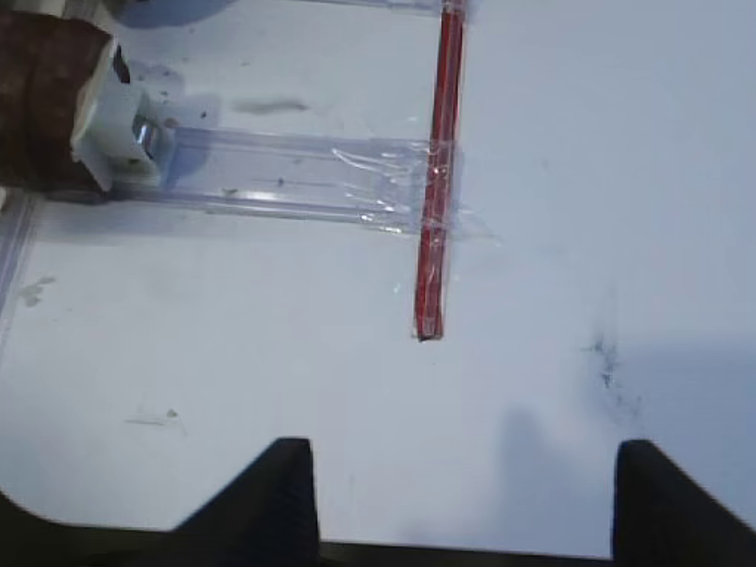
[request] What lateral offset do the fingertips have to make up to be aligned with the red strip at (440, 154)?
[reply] Roughly 0.009 m left for the red strip at (440, 154).
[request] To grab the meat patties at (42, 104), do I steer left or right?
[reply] Left, that's it.
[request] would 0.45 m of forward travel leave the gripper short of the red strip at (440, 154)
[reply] no
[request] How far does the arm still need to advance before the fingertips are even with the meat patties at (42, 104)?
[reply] Roughly 0.158 m.
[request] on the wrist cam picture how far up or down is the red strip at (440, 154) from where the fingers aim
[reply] I'd say 0.017 m up.
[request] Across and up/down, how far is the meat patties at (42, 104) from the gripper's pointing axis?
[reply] The alignment correction needed for the meat patties at (42, 104) in the tool frame is 0.144 m left and 0.044 m up.
